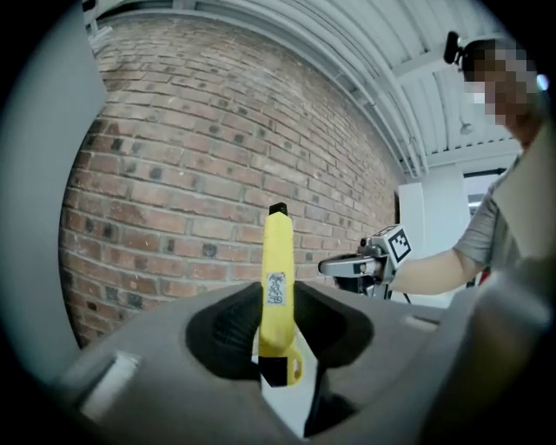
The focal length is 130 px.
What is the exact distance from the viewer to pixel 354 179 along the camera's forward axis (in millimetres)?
721

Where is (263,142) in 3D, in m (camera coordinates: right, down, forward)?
(-0.052, -0.277, 0.421)

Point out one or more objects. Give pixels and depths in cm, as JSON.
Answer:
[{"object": "utility knife", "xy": [277, 286], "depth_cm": 11.0}]

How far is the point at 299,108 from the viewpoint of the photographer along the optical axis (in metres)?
0.51

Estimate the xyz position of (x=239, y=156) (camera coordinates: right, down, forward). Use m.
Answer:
(-0.123, -0.204, 0.380)

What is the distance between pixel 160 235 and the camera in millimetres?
271

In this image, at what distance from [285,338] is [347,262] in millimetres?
178

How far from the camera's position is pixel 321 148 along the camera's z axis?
0.57 metres

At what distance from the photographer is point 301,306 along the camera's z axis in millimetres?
99

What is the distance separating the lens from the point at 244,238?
15.19 inches

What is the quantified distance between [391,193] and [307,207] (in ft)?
4.36

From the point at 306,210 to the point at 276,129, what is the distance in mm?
344

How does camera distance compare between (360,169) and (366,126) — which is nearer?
(360,169)

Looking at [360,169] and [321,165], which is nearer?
[321,165]

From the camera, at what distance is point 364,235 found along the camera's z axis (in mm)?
763

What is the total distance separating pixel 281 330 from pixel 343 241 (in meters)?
0.64

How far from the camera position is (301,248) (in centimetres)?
49.4

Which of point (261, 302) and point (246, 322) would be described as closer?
point (246, 322)
